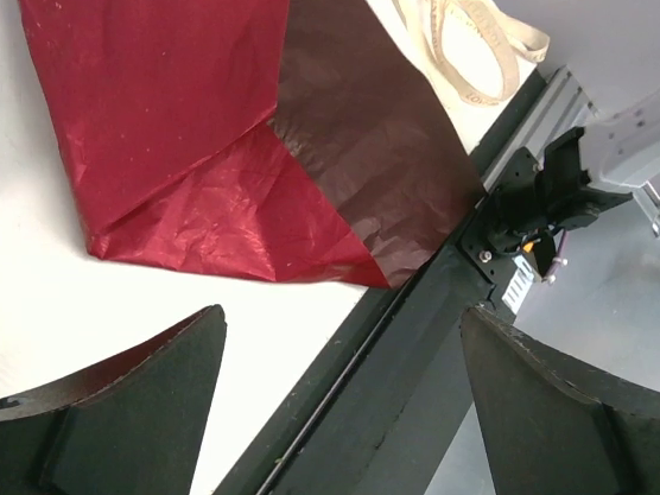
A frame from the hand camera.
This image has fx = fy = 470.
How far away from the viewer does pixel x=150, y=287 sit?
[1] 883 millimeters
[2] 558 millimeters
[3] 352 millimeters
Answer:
[3]
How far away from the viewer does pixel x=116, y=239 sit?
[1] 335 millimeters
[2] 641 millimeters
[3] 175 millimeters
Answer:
[1]
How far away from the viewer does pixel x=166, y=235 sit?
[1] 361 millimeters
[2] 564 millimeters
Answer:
[1]
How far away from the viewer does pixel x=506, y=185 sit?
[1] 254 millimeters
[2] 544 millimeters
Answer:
[2]
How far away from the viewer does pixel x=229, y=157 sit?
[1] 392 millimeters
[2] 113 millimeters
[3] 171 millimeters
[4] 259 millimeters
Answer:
[1]
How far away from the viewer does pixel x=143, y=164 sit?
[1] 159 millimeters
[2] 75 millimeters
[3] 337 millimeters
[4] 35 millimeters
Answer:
[3]
